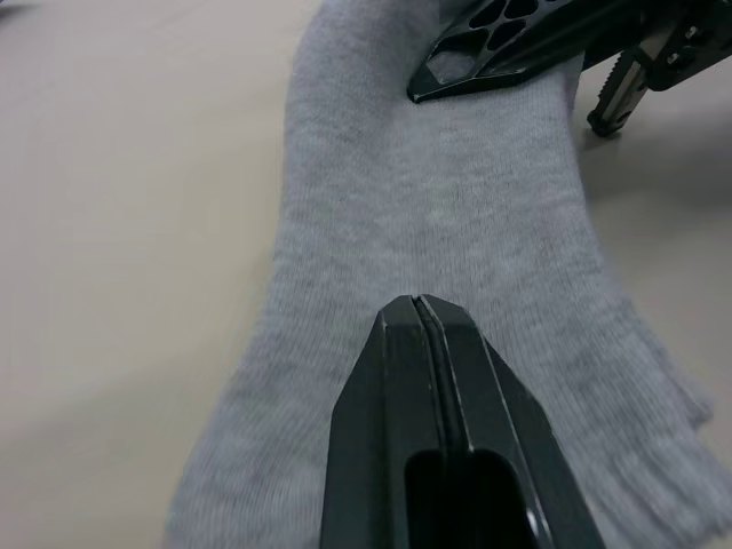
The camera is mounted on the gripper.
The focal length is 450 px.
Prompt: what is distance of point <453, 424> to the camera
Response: Around 2.4 in.

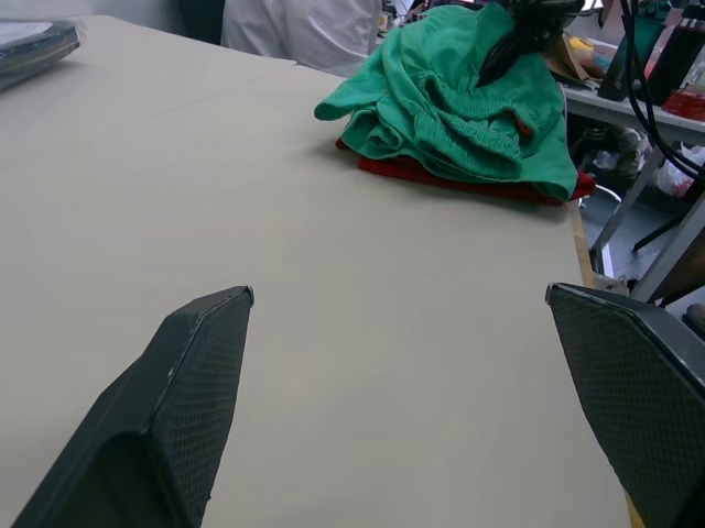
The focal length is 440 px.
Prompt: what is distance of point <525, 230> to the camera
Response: Around 13.6 in.

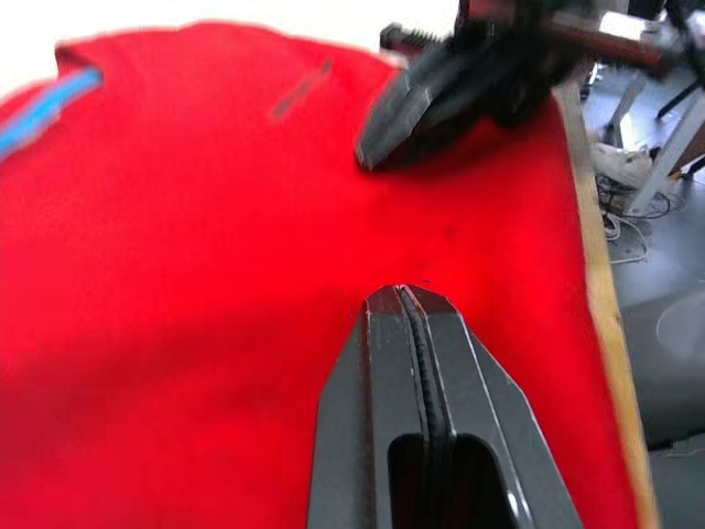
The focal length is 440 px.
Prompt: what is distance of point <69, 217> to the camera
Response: Around 5.3 in.

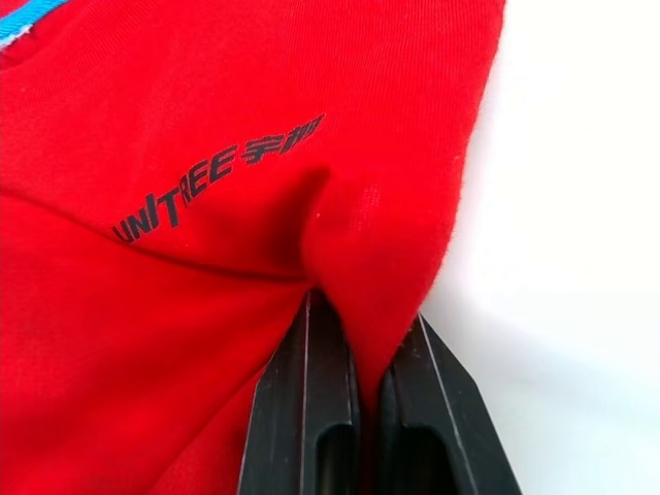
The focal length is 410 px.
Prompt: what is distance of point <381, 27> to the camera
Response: Around 3.8 in.

